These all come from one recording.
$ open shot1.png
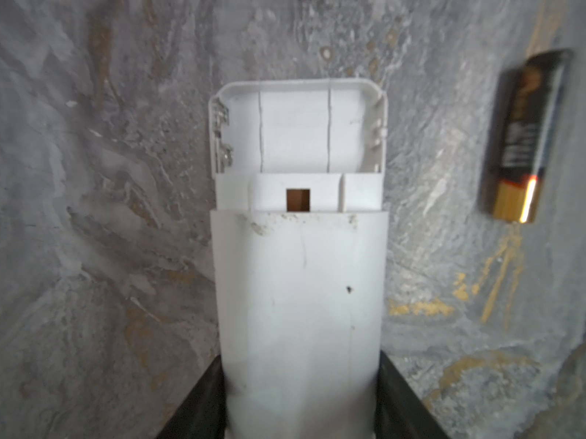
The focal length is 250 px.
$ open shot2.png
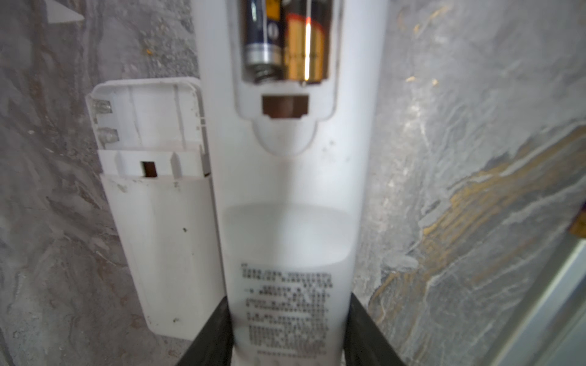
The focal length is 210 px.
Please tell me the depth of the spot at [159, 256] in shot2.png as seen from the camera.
0.097 m
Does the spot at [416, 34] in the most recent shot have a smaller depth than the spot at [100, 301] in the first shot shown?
yes
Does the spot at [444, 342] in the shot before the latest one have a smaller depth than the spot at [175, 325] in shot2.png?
yes
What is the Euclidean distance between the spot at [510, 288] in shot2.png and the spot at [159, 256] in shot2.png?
0.162 m
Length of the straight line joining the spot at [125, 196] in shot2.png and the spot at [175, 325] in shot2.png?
0.070 m
